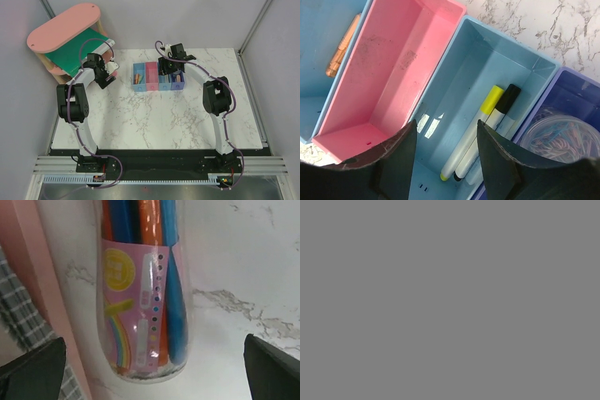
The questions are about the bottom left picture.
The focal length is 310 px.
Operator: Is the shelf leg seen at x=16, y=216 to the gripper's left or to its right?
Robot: left
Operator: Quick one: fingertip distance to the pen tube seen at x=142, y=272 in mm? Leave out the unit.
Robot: 36
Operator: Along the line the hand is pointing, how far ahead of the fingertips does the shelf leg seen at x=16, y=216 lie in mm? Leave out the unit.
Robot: 57
